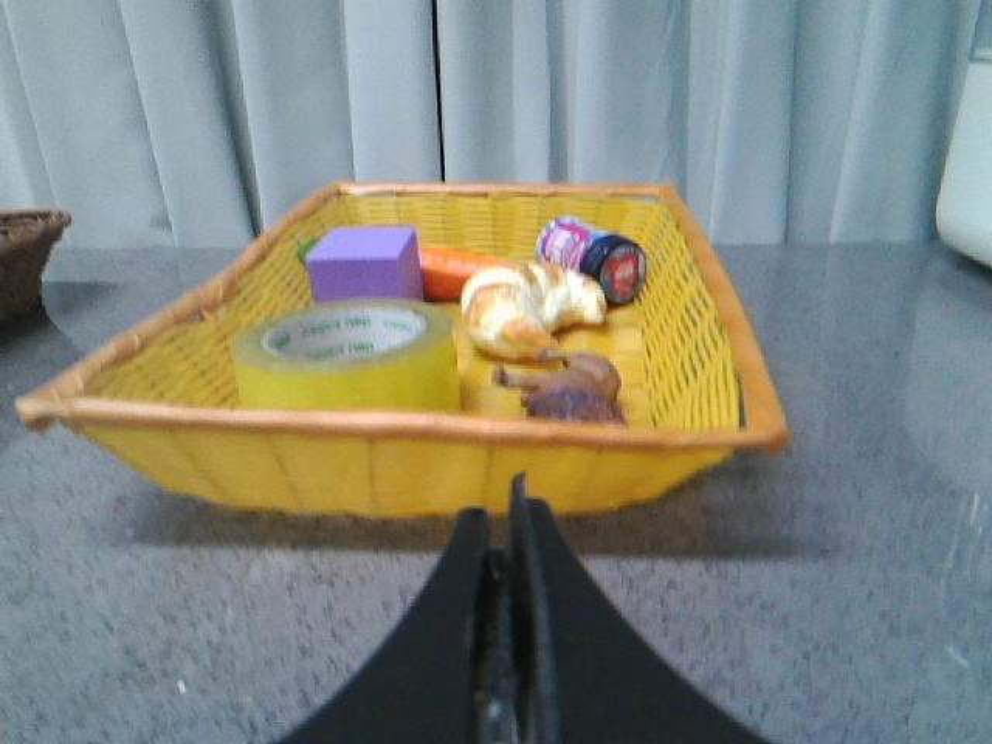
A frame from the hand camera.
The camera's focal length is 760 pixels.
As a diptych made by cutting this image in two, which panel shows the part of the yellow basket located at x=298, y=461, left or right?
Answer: Left
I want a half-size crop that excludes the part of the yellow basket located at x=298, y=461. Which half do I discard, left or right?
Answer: Left
